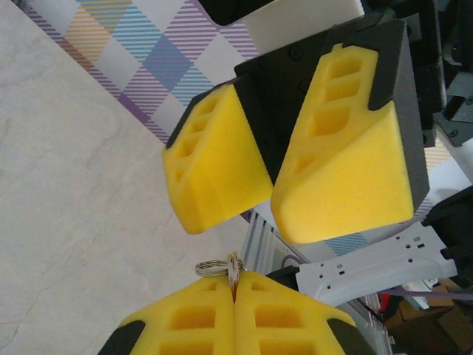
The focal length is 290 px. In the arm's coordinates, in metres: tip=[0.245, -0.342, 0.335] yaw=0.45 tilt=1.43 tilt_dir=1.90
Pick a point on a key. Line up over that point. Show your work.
Key: at (235, 269)
Going straight down, the gripper lands at: (234, 288)
Offset right in the picture ≈ -0.008 m
Offset up in the picture ≈ -0.002 m
Picture right, in the arm's axes = (cos(yaw), sin(yaw)) = (cos(0.45), sin(0.45)) = (0.900, 0.435)
Picture up, in the arm's axes = (-sin(yaw), cos(yaw)) = (-0.435, 0.900)
Move = offset right × picture right + offset up × picture up = -0.008 × (0.900, 0.435) + (-0.002) × (-0.435, 0.900) = (-0.006, -0.005) m
New position = tip + move = (0.245, -0.342) + (-0.006, -0.005) = (0.239, -0.347) m
Length of the move = √((-0.006)² + (-0.005)²) = 0.008 m
Lined up before the move (within 0.02 m)? 0.008 < 0.02, so yes
